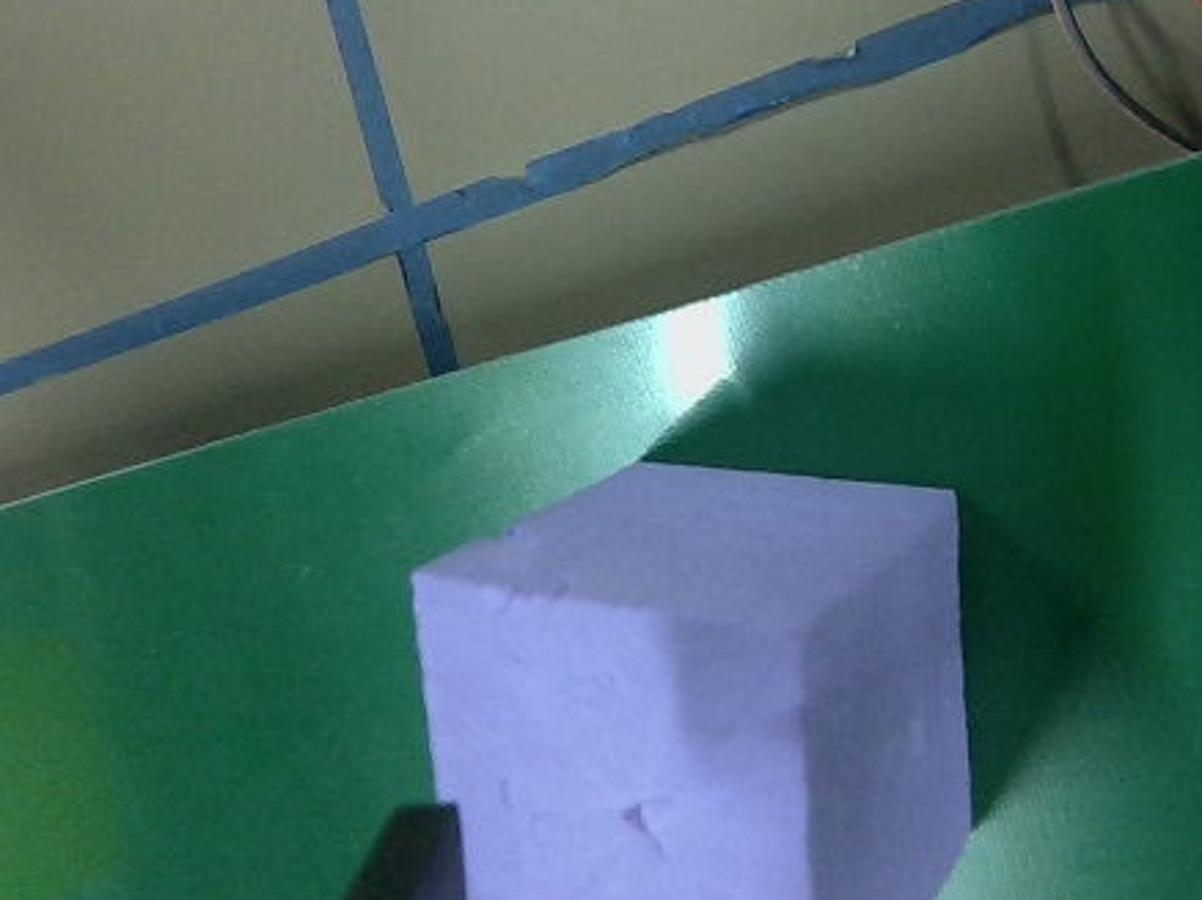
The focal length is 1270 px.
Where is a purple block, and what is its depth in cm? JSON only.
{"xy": [694, 681], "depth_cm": 16.4}
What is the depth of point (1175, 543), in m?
0.19
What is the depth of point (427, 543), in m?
0.25
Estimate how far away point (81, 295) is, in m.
0.39
